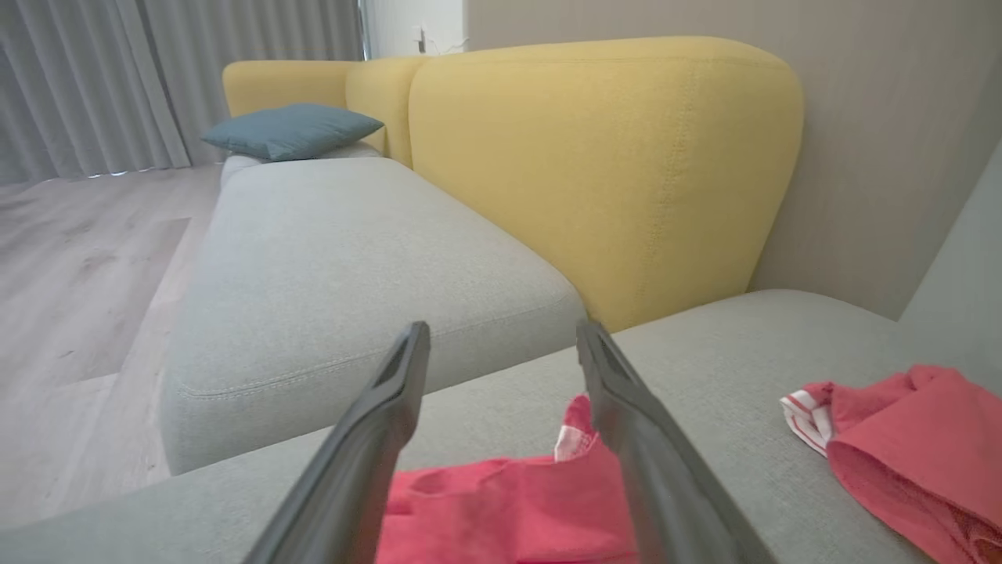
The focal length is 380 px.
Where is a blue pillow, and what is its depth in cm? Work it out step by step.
Location: (290, 130)
Endpoints: (203, 139), (384, 124)
Apparent size = sqrt((384 - 203)^2 + (139 - 124)^2) = 182 px
True size ≈ 65.1 cm
Depth = focal length * true size / apparent size = 380 * 65.1 / 182 = 135.9 cm
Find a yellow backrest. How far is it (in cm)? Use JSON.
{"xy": [610, 172], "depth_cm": 54.6}
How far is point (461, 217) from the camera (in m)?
0.795
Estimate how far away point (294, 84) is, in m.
2.142
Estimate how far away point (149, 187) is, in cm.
221.1
